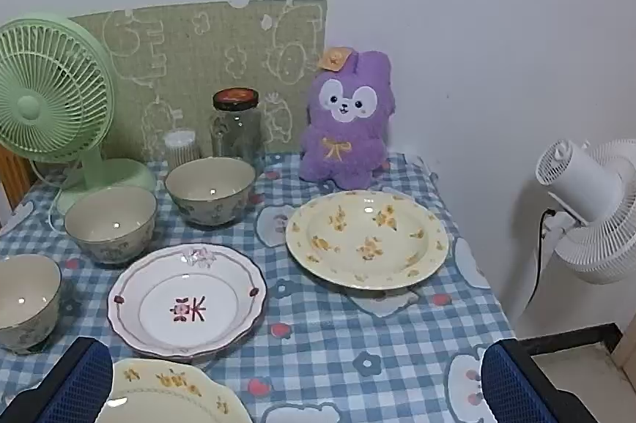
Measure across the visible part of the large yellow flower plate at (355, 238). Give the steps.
Actual span ≈ 20.6 cm
Edges: (286, 240), (448, 240)
Span in the image = 448 - 286 = 162 px
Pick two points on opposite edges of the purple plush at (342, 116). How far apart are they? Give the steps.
Actual span ≈ 12.2 cm
Edges: (308, 111), (385, 124)
Span in the image = √((385 - 308)² + (124 - 111)²) = 78 px
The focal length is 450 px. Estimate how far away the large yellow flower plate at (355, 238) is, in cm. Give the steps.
Distance = focal length × actual span / span in the image = 450 × 20.6 / 162 = 57.2 cm
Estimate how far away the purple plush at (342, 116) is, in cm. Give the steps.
Distance = focal length × actual span / span in the image = 450 × 12.2 / 78 = 70.4 cm
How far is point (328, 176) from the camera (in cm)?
72.3
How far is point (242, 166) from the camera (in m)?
0.650
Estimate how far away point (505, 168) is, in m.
0.868
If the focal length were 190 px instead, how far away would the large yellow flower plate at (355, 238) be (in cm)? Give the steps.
Distance = focal length × actual span / span in the image = 190 × 20.6 / 162 = 24.2 cm
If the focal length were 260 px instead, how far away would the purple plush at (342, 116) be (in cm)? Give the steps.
Distance = focal length × actual span / span in the image = 260 × 12.2 / 78 = 40.7 cm
